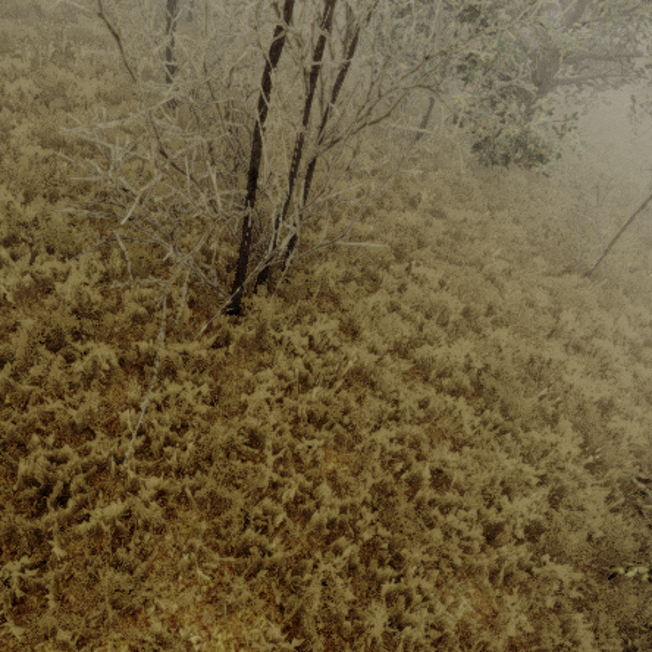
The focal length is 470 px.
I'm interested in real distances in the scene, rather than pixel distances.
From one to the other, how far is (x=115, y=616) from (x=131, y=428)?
165 centimetres

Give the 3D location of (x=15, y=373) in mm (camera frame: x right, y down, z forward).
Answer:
(-3420, 501, 5566)

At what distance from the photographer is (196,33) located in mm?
12868

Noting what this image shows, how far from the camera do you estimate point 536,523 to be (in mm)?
5696

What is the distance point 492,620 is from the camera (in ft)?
16.4

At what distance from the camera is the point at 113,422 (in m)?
5.46

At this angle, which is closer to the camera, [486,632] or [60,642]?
[60,642]

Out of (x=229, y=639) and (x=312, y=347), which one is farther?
(x=312, y=347)

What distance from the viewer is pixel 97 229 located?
6965 mm

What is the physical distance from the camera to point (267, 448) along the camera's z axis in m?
5.65

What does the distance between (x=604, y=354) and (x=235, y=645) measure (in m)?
6.94

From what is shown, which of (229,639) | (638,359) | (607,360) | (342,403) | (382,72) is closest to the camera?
(229,639)

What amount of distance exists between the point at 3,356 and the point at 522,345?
6889 millimetres

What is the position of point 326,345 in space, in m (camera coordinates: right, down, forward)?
(0.04, 0.26, 6.72)

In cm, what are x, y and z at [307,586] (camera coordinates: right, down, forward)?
(-14, 233, 445)

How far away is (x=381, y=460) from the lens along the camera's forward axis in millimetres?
5394

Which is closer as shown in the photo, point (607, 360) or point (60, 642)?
point (60, 642)

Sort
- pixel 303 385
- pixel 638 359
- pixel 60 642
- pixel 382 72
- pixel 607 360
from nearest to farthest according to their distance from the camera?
1. pixel 60 642
2. pixel 382 72
3. pixel 303 385
4. pixel 607 360
5. pixel 638 359

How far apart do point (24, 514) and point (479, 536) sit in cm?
454

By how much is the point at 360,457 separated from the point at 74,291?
4.04 m

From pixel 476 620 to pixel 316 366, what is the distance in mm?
3221

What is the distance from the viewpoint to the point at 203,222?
27.0 ft

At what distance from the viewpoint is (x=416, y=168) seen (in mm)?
11219
